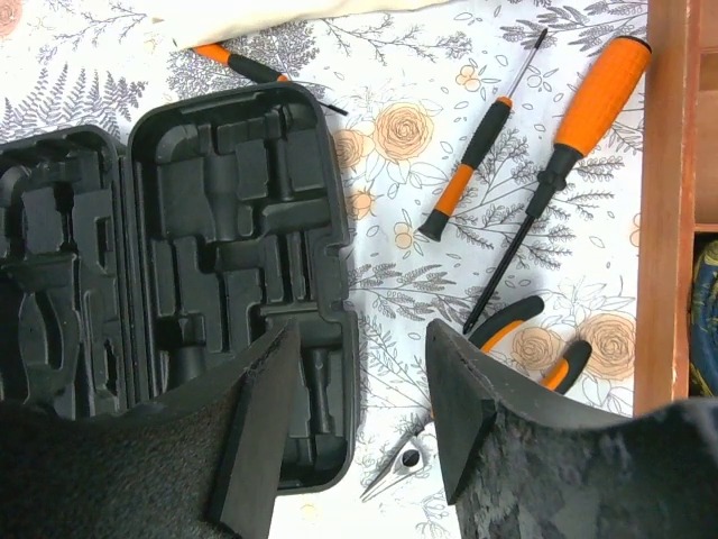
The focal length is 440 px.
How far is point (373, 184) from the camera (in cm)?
29.0
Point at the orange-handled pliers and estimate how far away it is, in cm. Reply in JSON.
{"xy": [511, 321], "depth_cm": 25.0}
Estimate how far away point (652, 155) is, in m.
0.24
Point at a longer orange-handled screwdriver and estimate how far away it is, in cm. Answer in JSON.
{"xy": [583, 112], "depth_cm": 24.1}
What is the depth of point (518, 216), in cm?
26.7
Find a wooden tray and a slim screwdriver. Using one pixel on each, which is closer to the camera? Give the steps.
Wooden tray: pixel (668, 202), depth: about 21.7 cm
Slim screwdriver: pixel (471, 168), depth: about 26.5 cm
Compare the depths: 21.7 < 26.5
Closer: wooden tray
